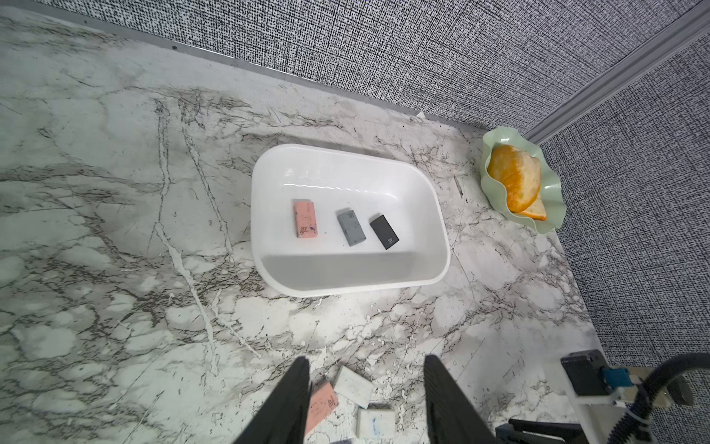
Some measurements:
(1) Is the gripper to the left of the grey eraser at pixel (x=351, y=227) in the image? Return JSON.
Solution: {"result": false}
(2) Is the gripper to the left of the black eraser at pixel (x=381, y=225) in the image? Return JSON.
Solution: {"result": true}
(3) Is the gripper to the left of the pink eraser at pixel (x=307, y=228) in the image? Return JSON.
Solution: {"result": false}
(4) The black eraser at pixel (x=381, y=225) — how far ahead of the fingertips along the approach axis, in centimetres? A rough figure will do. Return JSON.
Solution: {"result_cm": 26}
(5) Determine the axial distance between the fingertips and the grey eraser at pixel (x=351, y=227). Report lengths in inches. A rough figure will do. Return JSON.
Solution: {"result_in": 9}
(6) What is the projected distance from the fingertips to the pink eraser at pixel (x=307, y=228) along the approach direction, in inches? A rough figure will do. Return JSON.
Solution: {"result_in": 8}
